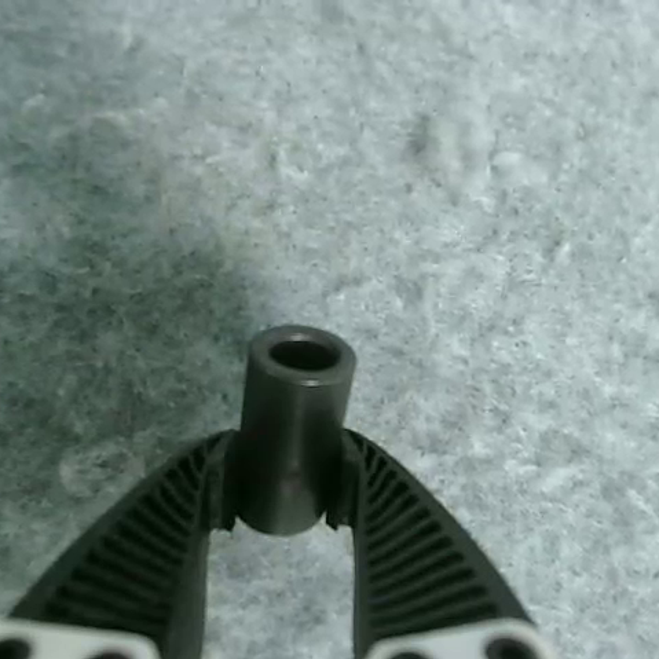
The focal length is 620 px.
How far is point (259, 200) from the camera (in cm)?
16.5
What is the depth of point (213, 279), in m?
0.158
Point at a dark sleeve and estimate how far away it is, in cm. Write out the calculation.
Location: (292, 420)
Edges: (276, 534), (302, 326)
Span in the image = sqrt((302 - 276)^2 + (534 - 326)^2) = 210 px
Actual span: about 4.0 cm
Depth = focal length * actual span / span in the image = 620 * 4.0 / 210 = 11.8 cm
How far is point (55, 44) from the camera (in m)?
0.165
